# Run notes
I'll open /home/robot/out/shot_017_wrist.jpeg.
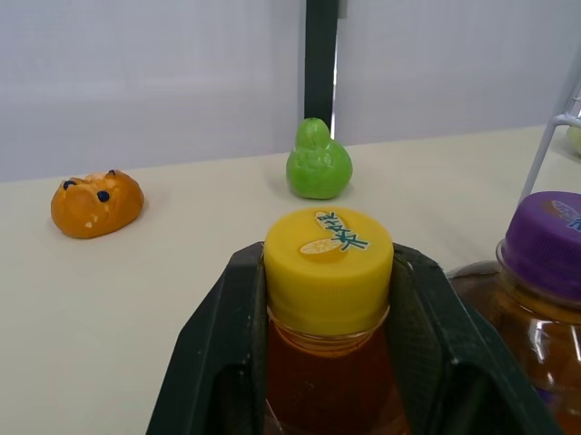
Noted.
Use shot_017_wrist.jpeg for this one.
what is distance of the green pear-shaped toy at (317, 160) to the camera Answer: 38.3 cm
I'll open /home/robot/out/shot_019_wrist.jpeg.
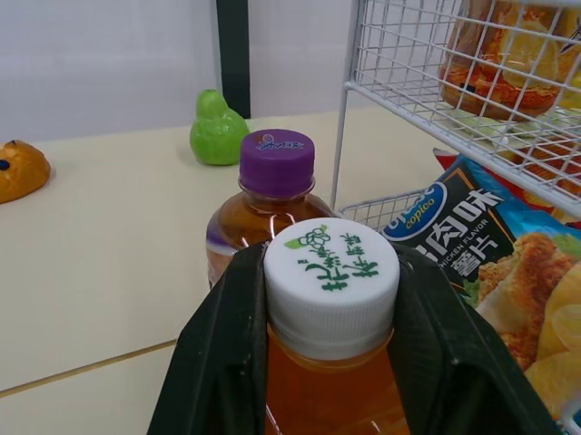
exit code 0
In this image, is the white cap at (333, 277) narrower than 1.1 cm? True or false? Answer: false
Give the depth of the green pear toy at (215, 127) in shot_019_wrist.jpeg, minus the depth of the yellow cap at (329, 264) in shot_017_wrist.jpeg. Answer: 34.4 cm
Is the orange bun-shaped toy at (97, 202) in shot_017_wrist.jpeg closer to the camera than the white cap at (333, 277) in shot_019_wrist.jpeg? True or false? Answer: false
